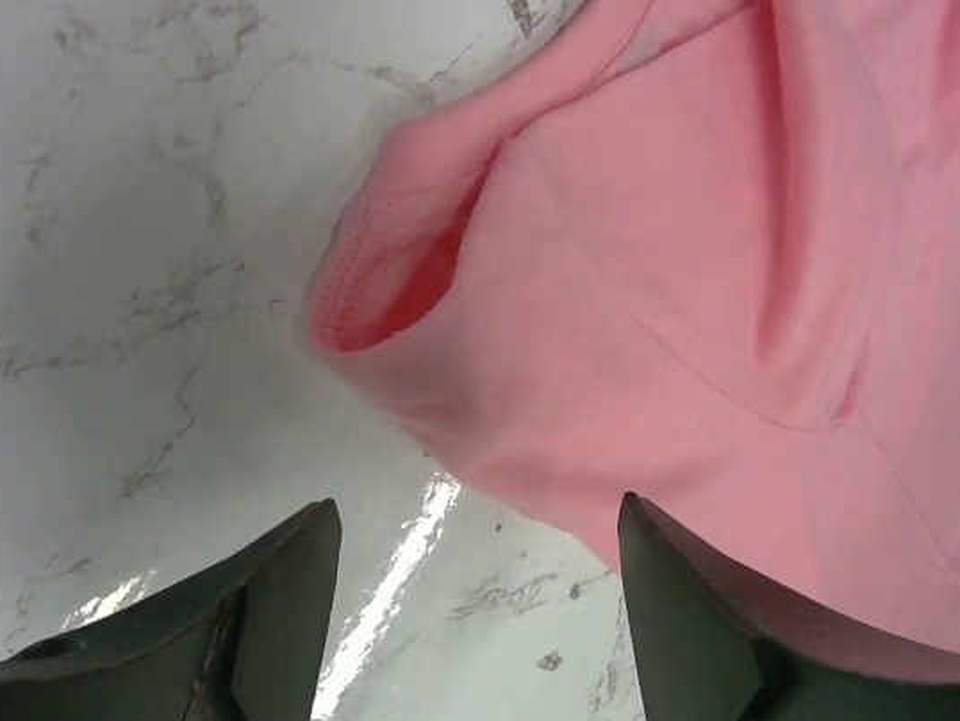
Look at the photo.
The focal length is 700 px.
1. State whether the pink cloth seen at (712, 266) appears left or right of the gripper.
right
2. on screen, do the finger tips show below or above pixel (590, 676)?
above
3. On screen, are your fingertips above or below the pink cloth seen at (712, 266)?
below
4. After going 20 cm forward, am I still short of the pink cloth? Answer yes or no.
no
